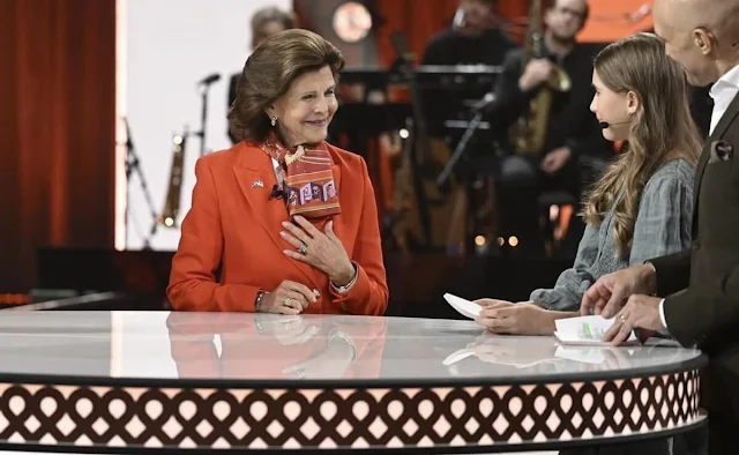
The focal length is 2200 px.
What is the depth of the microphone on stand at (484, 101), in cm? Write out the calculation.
Endpoints: (473, 111), (494, 93)
Physical span ≈ 14.5 cm
Span in the image = √((494 - 473)² + (111 - 93)²) = 28 px
Depth = focal length × physical span / span in the image = 2200 × 14.5 / 28 = 1139.3 cm
